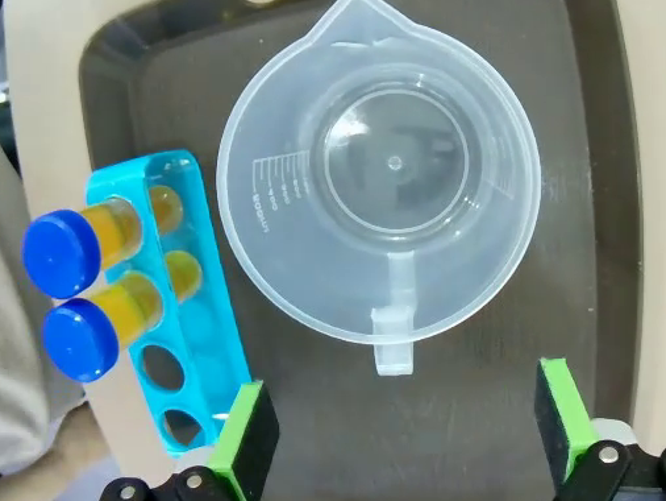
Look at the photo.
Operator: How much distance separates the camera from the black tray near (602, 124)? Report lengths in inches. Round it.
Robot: 8 inches.
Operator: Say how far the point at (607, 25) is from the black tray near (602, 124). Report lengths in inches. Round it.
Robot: 2 inches.
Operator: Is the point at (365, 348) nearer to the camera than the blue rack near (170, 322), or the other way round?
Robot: The blue rack near (170, 322).
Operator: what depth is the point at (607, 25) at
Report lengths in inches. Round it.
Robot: 7 inches.
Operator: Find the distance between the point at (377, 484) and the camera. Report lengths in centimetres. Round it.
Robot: 30 centimetres.
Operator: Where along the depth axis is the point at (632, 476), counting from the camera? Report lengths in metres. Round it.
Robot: 0.08 metres.
